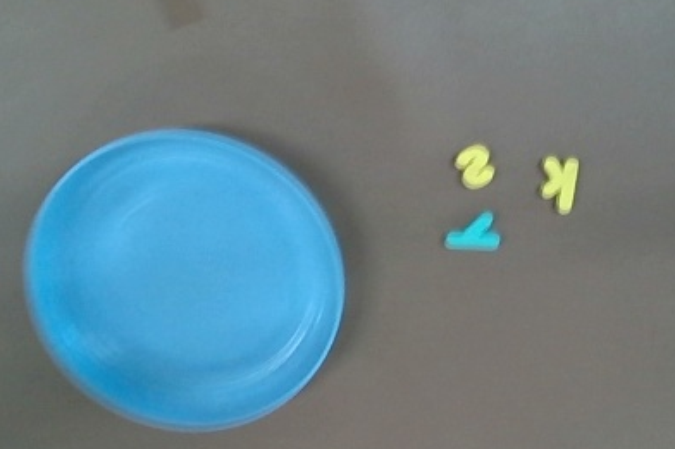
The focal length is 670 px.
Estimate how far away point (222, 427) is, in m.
0.481
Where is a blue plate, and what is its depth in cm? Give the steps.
Pixel: (185, 265)
Edges: (42, 208), (327, 351)
Size in pixels = sqrt((327 - 42)**2 + (351 - 208)**2) = 319 px
True size ~ 19.8 cm
Distance from the camera = focal length * true size / size in pixels = 670 * 19.8 / 319 = 41.6 cm
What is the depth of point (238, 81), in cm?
40.5
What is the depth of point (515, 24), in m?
0.399
